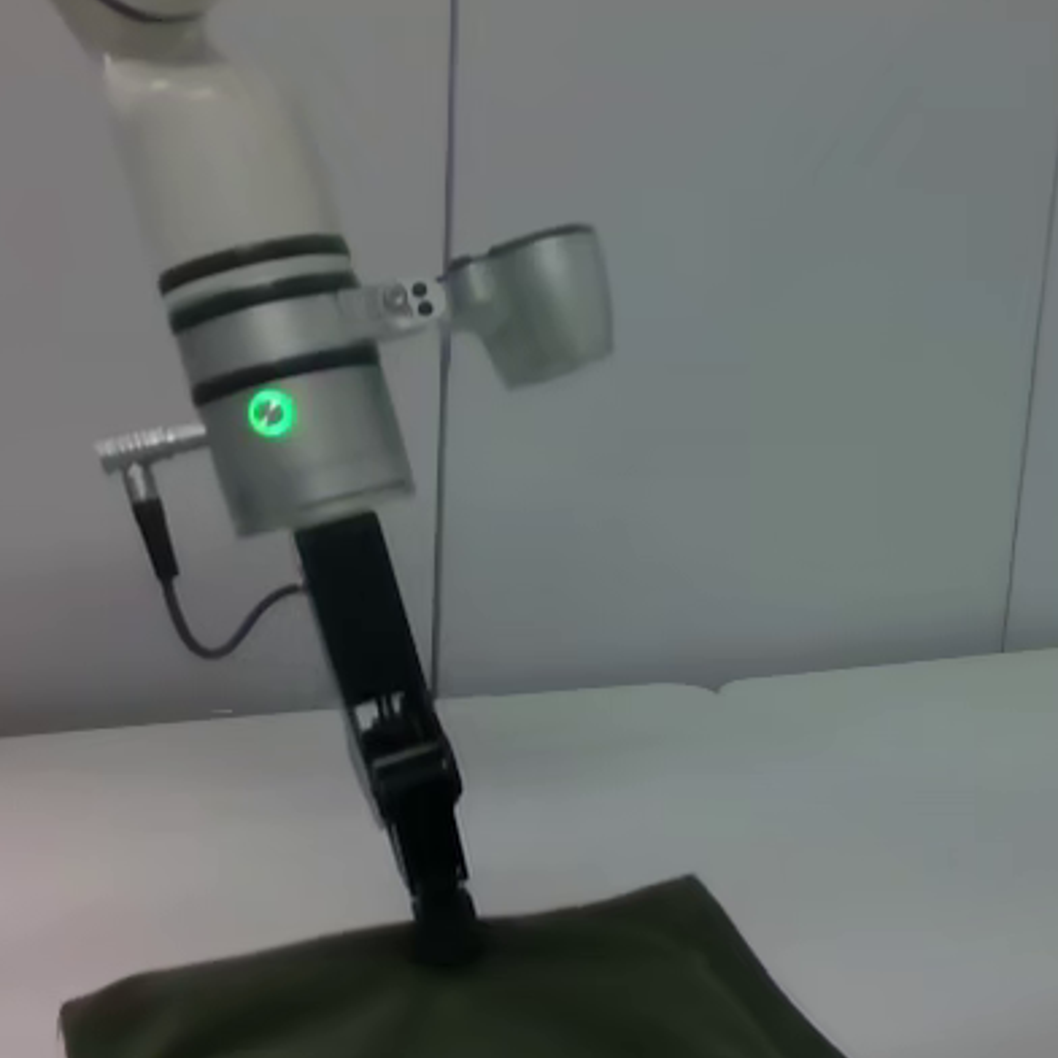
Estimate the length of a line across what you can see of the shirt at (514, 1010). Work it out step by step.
Real size ≈ 24.5 cm
Opposite edges: (63, 1010), (797, 1010)
Apparent size = 797 − 63 = 734 px
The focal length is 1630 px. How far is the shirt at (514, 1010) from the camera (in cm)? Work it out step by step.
Depth = focal length × real size ÷ apparent size = 1630 × 24.5 ÷ 734 = 54.4 cm
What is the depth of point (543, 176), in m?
0.888
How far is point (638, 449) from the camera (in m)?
0.951
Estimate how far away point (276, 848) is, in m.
0.703
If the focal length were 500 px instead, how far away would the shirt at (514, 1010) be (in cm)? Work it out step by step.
Depth = focal length × real size ÷ apparent size = 500 × 24.5 ÷ 734 = 16.7 cm
